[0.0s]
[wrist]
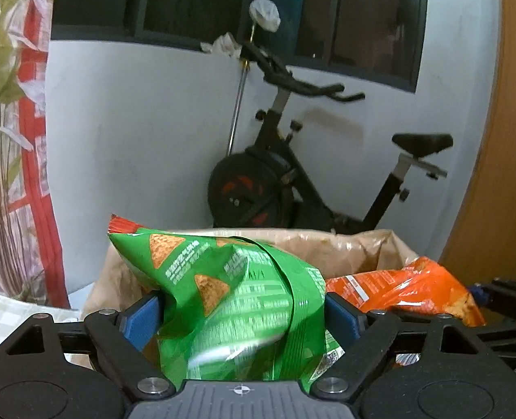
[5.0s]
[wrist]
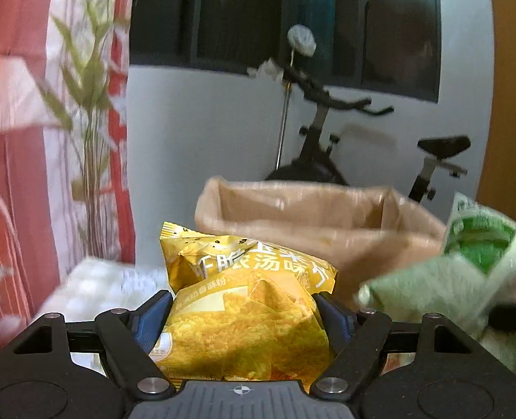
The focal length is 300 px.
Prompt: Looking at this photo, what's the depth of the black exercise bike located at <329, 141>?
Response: 1.39 m

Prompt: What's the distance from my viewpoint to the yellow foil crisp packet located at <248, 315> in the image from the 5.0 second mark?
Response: 0.12 m

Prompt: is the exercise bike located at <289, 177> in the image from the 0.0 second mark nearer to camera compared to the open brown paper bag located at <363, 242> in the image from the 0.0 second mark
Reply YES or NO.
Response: NO

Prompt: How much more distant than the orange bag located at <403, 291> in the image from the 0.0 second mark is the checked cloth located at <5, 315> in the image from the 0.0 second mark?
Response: 0.17 m

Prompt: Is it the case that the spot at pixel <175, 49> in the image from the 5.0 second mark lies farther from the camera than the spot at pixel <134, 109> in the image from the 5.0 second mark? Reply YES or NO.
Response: YES

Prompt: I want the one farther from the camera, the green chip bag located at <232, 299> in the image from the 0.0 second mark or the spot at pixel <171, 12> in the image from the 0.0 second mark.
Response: The spot at pixel <171, 12> in the image from the 0.0 second mark

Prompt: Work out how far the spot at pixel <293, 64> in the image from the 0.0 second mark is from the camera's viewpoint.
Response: 1.50 m

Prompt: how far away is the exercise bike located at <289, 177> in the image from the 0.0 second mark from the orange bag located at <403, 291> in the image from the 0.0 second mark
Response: 1.12 m

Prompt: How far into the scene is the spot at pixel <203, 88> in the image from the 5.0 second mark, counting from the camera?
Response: 1.33 m

